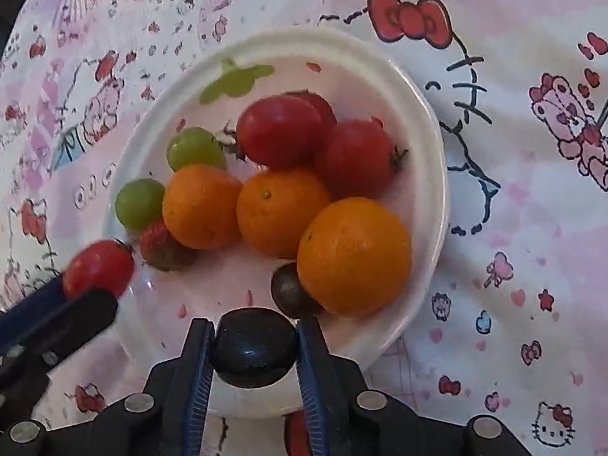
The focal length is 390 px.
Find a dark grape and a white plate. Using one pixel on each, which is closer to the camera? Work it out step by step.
Dark grape: pixel (254, 349), depth ≈ 11.0 cm
White plate: pixel (425, 140), depth ≈ 13.6 cm
Compare the depths: 11.0 < 13.6
Answer: dark grape
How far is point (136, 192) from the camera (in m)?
0.215
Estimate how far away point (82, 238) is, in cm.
28.0
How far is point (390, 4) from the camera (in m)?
0.156
